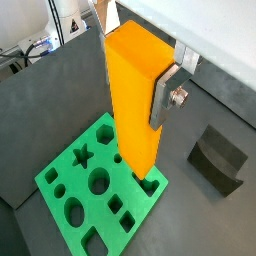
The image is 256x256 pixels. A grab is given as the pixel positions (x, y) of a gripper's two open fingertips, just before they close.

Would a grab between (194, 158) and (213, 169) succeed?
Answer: No

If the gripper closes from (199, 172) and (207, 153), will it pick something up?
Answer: Yes

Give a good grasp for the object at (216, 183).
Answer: [[205, 179], [217, 165]]

